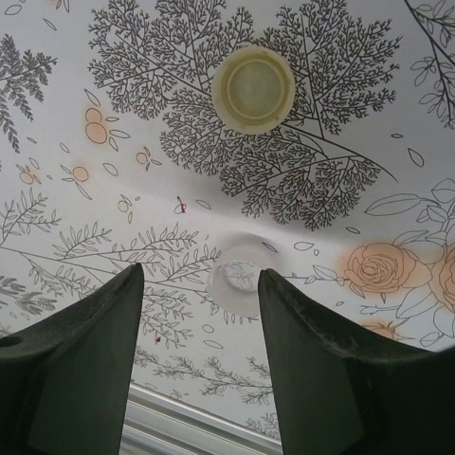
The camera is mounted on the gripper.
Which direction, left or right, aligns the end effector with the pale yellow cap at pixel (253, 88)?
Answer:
Should be right.
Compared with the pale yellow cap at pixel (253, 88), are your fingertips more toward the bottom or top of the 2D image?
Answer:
The fingertips are nearer the bottom of the 2D image than the pale yellow cap at pixel (253, 88).
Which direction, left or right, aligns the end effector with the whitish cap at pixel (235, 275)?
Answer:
Should be right.
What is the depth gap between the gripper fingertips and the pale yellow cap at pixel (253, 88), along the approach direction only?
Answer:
Still 5.1 centimetres.
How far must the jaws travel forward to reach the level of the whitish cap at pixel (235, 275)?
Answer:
About 2.0 centimetres.
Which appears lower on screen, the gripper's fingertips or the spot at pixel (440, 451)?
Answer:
In the shot, the spot at pixel (440, 451) appears lower than the gripper's fingertips.
